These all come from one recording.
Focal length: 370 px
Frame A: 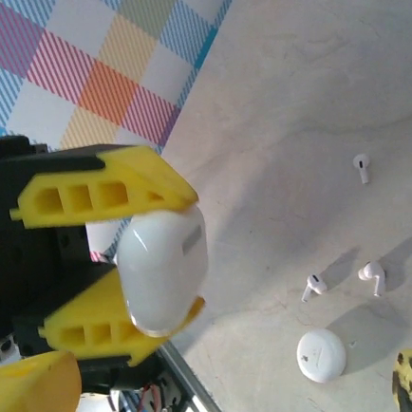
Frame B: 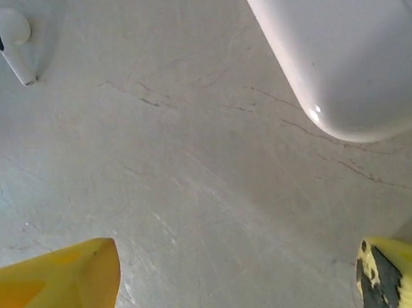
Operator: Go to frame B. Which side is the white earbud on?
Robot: left
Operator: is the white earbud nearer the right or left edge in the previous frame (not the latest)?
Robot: right
